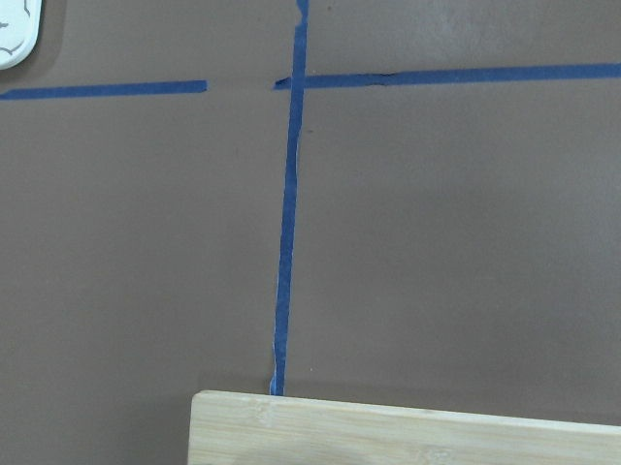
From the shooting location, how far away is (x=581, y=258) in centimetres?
28.6

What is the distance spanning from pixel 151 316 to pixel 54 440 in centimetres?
12.3

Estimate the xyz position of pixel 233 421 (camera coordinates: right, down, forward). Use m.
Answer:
(-0.052, 0.127, 0.299)

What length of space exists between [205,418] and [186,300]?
0.084 m

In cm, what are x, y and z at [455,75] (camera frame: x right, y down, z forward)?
(10.1, -11.0, 31.5)

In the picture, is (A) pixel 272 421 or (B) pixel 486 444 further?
(A) pixel 272 421

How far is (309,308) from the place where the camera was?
31.6 cm

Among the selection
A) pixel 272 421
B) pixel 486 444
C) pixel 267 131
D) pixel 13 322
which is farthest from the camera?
pixel 13 322

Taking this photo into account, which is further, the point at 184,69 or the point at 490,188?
the point at 184,69

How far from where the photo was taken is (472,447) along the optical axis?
0.892 feet

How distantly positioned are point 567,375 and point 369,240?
150 millimetres

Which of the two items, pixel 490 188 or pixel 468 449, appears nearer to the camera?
pixel 468 449

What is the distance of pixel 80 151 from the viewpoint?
36.7 cm

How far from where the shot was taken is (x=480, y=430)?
273 millimetres

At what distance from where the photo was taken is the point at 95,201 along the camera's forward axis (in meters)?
0.360

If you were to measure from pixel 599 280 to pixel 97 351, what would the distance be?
357mm

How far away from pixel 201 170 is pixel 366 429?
0.218m

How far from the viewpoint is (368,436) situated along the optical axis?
28.2 centimetres

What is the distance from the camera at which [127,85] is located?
0.366m

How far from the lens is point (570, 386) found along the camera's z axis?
0.914ft

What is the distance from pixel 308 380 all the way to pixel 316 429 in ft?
0.109

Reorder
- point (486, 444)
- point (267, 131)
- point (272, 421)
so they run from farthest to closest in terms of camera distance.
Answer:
point (267, 131) > point (272, 421) > point (486, 444)

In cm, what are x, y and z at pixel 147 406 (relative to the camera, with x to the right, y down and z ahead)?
(-12.2, 13.0, 33.1)
